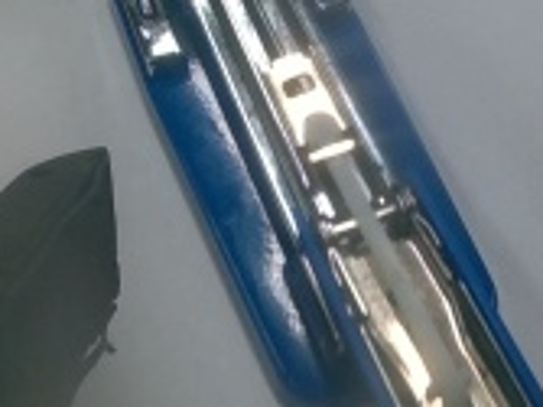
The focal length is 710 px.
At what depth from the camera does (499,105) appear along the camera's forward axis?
17.4cm

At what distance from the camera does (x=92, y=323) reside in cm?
8.6

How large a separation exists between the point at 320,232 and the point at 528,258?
0.056 meters

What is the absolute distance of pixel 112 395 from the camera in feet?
0.487

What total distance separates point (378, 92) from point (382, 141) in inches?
0.87

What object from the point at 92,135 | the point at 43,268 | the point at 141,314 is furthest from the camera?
the point at 92,135

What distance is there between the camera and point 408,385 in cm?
11.5

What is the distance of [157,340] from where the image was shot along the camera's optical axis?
153mm

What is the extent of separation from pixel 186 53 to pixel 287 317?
0.068m

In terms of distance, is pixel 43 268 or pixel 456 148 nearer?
pixel 43 268

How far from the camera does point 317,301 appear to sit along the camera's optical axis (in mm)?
136

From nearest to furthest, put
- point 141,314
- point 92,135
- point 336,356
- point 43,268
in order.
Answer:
1. point 43,268
2. point 336,356
3. point 141,314
4. point 92,135

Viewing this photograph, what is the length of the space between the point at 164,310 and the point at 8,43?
88mm

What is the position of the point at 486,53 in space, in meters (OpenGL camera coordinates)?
(0.057, 0.040, -0.182)

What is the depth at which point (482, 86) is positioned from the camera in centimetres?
17.7

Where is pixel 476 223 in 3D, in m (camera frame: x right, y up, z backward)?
(0.047, -0.004, -0.161)

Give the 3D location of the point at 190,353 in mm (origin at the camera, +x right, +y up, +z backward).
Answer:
(-17, -31, -151)

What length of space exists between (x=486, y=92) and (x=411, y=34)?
1.03 inches

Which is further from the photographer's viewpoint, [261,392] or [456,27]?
[456,27]

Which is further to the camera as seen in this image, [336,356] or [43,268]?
[336,356]

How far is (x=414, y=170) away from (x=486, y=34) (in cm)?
6.4

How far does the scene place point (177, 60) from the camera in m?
0.168

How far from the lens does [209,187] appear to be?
0.156 metres
